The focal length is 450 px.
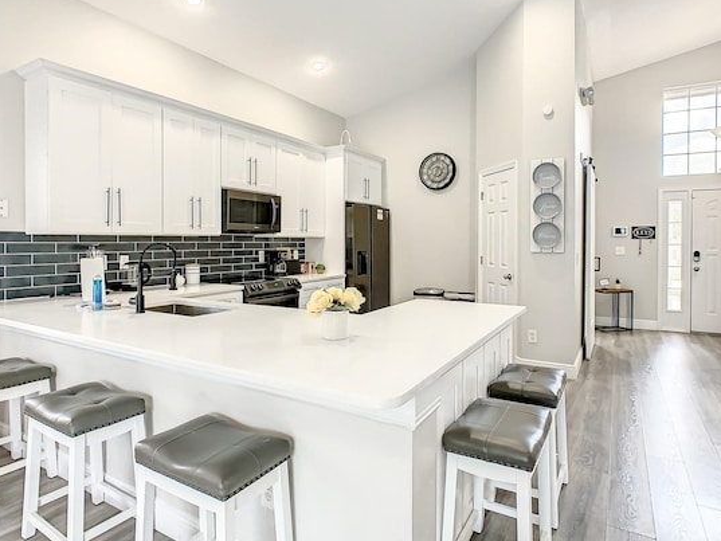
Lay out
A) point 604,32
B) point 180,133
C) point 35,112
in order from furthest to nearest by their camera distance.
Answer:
point 604,32 → point 180,133 → point 35,112

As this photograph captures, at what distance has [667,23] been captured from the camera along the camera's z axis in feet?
16.5

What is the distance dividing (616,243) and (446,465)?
6.27 m

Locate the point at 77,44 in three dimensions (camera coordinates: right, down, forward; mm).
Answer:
(-2059, -1641, 3210)

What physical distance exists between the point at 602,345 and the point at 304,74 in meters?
4.84

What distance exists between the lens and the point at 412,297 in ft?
19.3

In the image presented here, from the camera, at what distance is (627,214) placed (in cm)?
657

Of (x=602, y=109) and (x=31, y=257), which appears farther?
(x=602, y=109)

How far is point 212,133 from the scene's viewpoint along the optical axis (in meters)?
3.92

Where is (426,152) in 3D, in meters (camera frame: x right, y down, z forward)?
(0.85, -1.53, 5.73)

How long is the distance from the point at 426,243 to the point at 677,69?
4359 millimetres

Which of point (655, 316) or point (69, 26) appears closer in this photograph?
point (69, 26)

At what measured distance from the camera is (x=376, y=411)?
1.34m

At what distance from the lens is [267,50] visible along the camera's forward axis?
14.0 feet

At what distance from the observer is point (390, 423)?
134cm

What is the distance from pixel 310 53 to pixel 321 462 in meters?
4.09

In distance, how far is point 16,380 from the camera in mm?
2259

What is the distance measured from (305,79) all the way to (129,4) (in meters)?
1.98

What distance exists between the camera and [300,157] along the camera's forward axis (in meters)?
4.97

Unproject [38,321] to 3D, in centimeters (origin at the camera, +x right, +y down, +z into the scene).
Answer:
(-153, 24, 213)

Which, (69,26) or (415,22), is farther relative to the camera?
(415,22)

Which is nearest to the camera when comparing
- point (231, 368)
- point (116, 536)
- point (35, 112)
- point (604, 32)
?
point (231, 368)

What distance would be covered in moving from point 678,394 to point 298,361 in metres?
3.82
